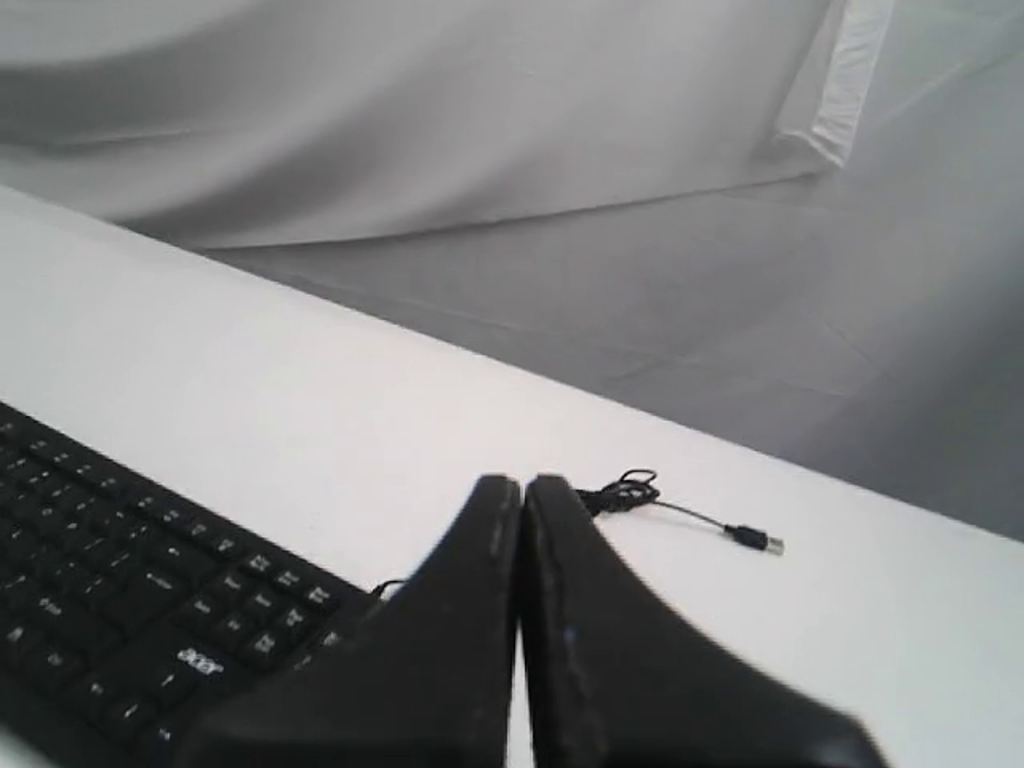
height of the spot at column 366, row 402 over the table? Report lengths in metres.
0.000m.
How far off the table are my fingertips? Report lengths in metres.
0.227m.
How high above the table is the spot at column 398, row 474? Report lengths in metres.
0.000m.
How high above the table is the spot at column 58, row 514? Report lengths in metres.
0.021m.
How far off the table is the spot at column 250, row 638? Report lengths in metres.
0.022m.
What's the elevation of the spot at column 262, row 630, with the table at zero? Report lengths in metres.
0.023m.
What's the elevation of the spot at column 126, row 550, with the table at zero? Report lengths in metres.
0.022m.
